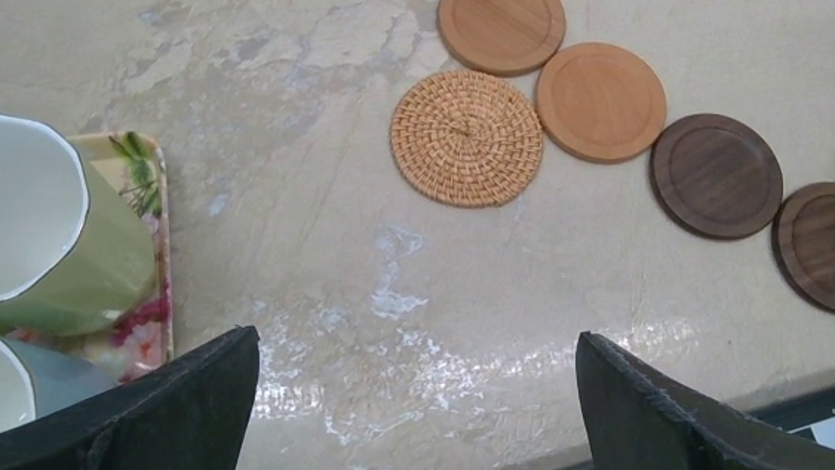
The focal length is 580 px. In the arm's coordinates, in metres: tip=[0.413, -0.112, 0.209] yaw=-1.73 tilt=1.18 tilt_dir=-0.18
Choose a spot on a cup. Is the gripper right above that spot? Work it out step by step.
Cup: pixel (58, 252)
Where the gripper would land: (415, 402)
Error right in the image ≈ -0.148 m
Error up in the image ≈ 0.051 m
Image right, in the arm's axes = (cos(yaw), sin(yaw)) = (cos(-1.73), sin(-1.73)) = (-0.159, -0.987)
Image up, in the arm's axes = (-sin(yaw), cos(yaw)) = (0.987, -0.159)
Move = error right × image right + error up × image up = -0.148 × (-0.159, -0.987) + 0.051 × (0.987, -0.159) = (0.074, 0.138) m
New position = tip + move = (0.413, -0.112) + (0.074, 0.138) = (0.487, 0.026) m
Length of the move = √(0.074² + 0.138²) = 0.157 m
Lined up (within 0.02 m)? 0.157 ≥ 0.02, so no
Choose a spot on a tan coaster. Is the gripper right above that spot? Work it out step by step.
Tan coaster: pixel (500, 14)
Where the gripper would land: (415, 402)
Error right in the image ≈ 0.056 m
Error up in the image ≈ 0.263 m
Image right, in the arm's axes = (cos(yaw), sin(yaw)) = (cos(-1.73), sin(-1.73)) = (-0.159, -0.987)
Image up, in the arm's axes = (-sin(yaw), cos(yaw)) = (0.987, -0.159)
Move = error right × image right + error up × image up = 0.056 × (-0.159, -0.987) + 0.263 × (0.987, -0.159) = (0.251, -0.097) m
New position = tip + move = (0.413, -0.112) + (0.251, -0.097) = (0.664, -0.209) m
Length of the move = √(0.251² + (-0.097)²) = 0.269 m
Lined up (within 0.02 m)? 0.269 ≥ 0.02, so no
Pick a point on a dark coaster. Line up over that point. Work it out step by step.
Dark coaster: pixel (714, 169)
Where the gripper would land: (415, 402)
Error right in the image ≈ 0.195 m
Error up in the image ≈ 0.148 m
Image right, in the arm's axes = (cos(yaw), sin(yaw)) = (cos(-1.73), sin(-1.73)) = (-0.159, -0.987)
Image up, in the arm's axes = (-sin(yaw), cos(yaw)) = (0.987, -0.159)
Move = error right × image right + error up × image up = 0.195 × (-0.159, -0.987) + 0.148 × (0.987, -0.159) = (0.115, -0.216) m
New position = tip + move = (0.413, -0.112) + (0.115, -0.216) = (0.528, -0.328) m
Length of the move = √(0.115² + (-0.216)²) = 0.245 m
Lined up before the move (within 0.02 m)? 0.245 ≥ 0.02, so no
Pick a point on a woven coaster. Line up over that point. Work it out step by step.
Woven coaster: pixel (466, 140)
Where the gripper would land: (415, 402)
Error right in the image ≈ 0.030 m
Error up in the image ≈ 0.164 m
Image right, in the arm's axes = (cos(yaw), sin(yaw)) = (cos(-1.73), sin(-1.73)) = (-0.159, -0.987)
Image up, in the arm's axes = (-sin(yaw), cos(yaw)) = (0.987, -0.159)
Move = error right × image right + error up × image up = 0.030 × (-0.159, -0.987) + 0.164 × (0.987, -0.159) = (0.157, -0.056) m
New position = tip + move = (0.413, -0.112) + (0.157, -0.056) = (0.570, -0.168) m
Length of the move = √(0.157² + (-0.056)²) = 0.167 m
Lined up before the move (within 0.02 m)? 0.167 ≥ 0.02, so no
